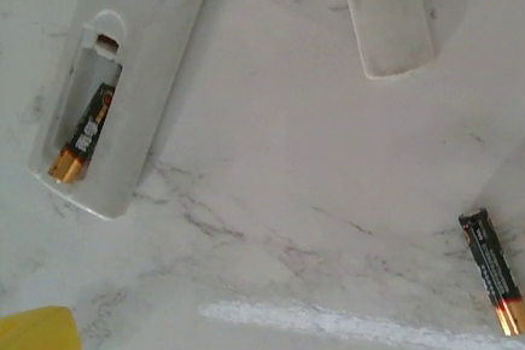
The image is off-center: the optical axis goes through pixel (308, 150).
With axes x right, y down, z forward, give the vector in mm that goes from the camera to the loose battery.
[63, 41, 159]
